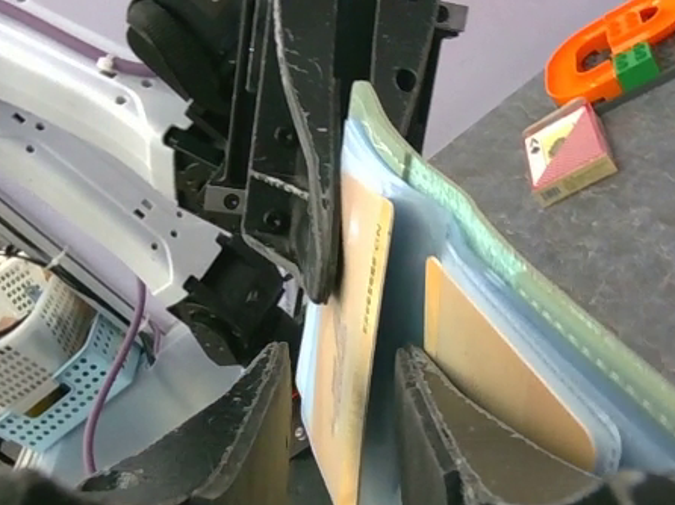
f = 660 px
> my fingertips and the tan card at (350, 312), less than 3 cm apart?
Yep
